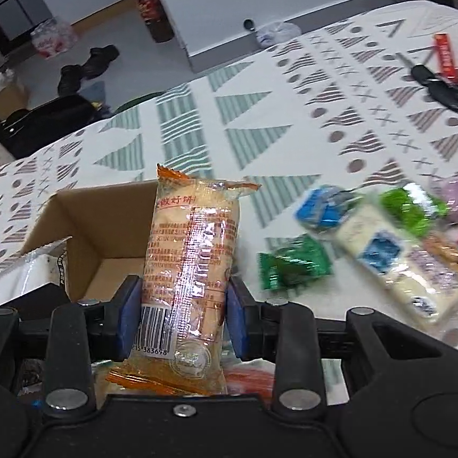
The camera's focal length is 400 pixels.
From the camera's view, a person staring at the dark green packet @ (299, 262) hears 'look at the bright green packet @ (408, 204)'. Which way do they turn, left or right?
right
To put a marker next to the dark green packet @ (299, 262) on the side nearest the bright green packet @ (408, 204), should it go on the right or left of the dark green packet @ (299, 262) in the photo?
right
